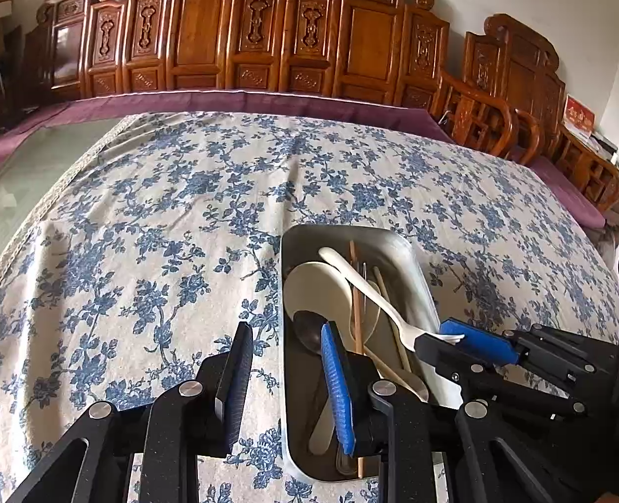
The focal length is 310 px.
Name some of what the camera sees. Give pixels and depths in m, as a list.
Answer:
- white rice paddle (314,282): 0.249 m
- table (140,240): 0.304 m
- white plastic fork (368,287): 0.235 m
- metal tray (410,260): 0.271 m
- dark spoon (306,324): 0.238 m

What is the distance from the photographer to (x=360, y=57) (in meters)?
1.065

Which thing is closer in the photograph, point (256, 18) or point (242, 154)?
point (242, 154)

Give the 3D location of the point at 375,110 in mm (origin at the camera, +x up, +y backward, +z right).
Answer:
(538, -1063, 260)

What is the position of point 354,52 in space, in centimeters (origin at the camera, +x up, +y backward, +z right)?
(81.6, -105.3, 19.8)

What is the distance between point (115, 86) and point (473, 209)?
1.452 m

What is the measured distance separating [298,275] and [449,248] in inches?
8.99

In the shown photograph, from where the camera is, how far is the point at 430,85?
1.121m

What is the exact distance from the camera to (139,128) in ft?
1.643

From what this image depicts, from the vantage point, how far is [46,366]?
0.178 m

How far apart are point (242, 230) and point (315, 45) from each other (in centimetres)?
107.3

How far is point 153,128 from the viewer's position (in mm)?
515

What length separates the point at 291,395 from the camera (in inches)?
8.48

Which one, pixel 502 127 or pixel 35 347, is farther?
pixel 502 127

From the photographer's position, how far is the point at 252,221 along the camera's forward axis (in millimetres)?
351

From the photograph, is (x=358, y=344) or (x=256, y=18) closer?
(x=358, y=344)

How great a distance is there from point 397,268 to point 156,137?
47.3 centimetres

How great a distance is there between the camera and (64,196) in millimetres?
341
